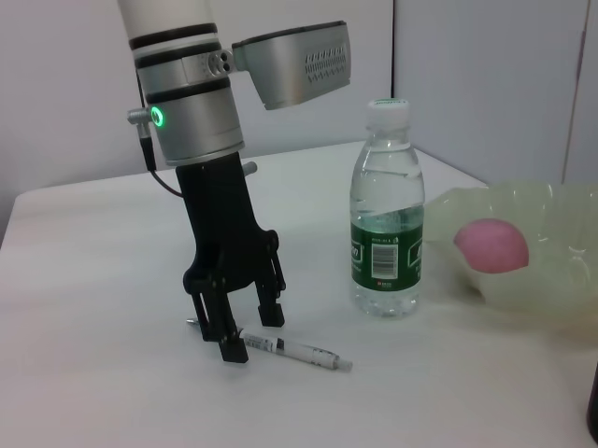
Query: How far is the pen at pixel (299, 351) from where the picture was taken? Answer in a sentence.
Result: The z-distance from the camera to the pen at pixel (299, 351) is 446 mm.
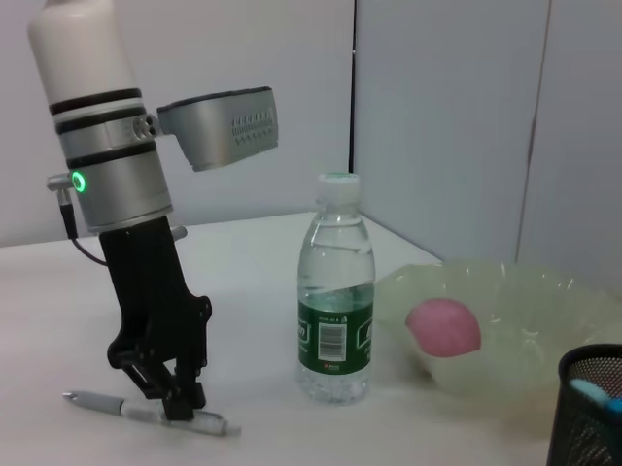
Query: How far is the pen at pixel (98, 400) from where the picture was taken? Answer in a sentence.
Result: The z-distance from the camera to the pen at pixel (98, 400) is 459 mm.
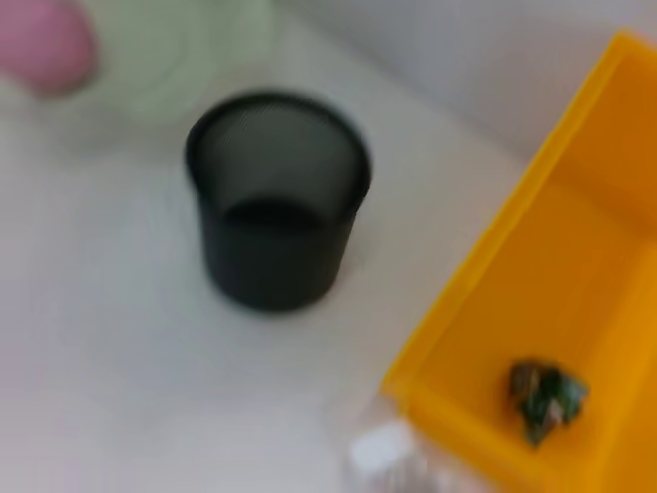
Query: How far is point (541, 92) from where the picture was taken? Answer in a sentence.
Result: The z-distance from the camera to point (541, 92) is 401 mm.
